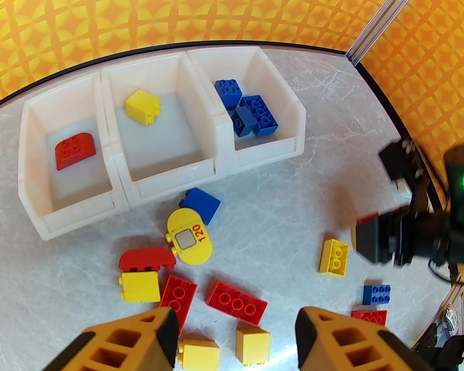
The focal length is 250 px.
Question: As the camera sees it, on which side, left or right, is the red lego near (227, 299) free to be touched without a sideways swipe also catching the yellow lego near (142, 104)?
Answer: Right

Question: To keep a napkin apart from the yellow lego near (142, 104), which side of the photo, left or right, should it be placed on?
Answer: Right

